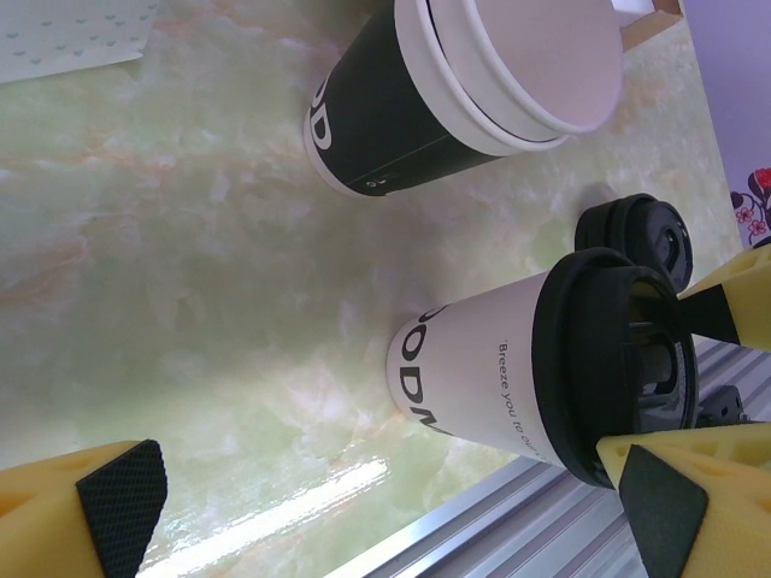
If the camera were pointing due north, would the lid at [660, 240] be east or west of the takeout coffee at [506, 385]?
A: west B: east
B

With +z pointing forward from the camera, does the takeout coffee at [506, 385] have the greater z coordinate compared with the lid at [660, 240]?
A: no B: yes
A

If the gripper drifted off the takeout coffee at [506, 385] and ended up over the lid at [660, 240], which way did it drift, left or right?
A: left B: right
B

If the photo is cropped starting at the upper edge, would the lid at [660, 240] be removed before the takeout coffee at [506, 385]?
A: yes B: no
A

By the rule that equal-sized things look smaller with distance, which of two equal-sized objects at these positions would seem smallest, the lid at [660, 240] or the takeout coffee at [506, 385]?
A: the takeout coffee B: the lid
B

